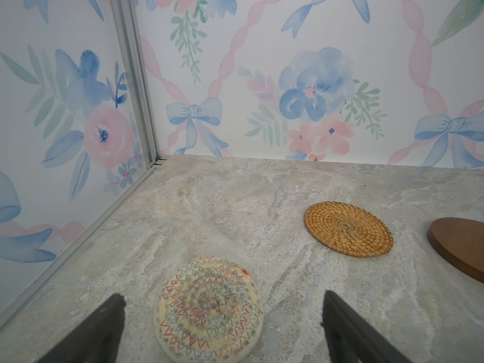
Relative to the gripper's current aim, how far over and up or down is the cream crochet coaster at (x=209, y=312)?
The offset is 0.9 centimeters left and 10.0 centimeters down.
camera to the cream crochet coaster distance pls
19.5 centimeters from the camera.
